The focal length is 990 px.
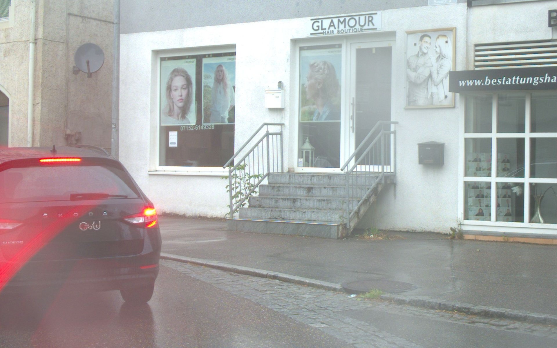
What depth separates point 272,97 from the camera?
17.9 m

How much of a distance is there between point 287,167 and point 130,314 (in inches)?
377

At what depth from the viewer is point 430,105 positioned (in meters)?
16.0

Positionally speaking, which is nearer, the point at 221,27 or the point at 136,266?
the point at 136,266

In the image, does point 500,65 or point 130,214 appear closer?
point 130,214

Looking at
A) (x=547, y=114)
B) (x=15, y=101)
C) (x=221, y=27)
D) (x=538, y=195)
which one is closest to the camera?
(x=547, y=114)

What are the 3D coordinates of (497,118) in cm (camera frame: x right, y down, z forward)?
(351, -82, 1581)

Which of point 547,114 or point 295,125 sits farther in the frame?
point 295,125

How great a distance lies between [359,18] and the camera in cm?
1686

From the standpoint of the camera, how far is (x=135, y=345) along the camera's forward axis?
800cm

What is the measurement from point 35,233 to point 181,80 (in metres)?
11.8

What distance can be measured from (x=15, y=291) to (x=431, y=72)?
9.66m

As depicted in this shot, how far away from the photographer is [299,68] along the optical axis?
17.7 m

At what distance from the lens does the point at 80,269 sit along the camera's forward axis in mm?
8149

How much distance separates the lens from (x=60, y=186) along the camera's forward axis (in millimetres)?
8174

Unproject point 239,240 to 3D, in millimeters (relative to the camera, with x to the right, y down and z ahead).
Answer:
(-604, 1138, 16147)

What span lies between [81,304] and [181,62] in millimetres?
11800

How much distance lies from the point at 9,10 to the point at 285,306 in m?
15.7

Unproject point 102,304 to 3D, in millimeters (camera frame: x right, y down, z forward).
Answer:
(-1435, 1097, 8181)

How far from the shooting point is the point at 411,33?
16.3m

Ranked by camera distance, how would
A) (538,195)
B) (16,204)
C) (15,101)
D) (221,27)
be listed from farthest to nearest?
(15,101) > (221,27) > (538,195) > (16,204)

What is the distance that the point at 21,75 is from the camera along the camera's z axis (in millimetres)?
22349

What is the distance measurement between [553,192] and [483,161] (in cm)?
116
